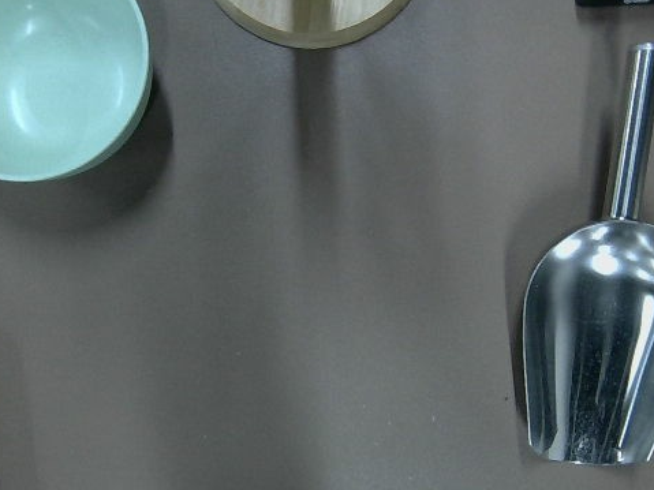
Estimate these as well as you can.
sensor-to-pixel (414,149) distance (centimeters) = 38.9
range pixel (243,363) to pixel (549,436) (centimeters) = 18.5
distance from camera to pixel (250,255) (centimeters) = 38.8
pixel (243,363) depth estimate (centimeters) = 38.4
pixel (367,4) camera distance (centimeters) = 38.7
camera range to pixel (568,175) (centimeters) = 38.4
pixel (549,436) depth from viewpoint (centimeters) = 36.1
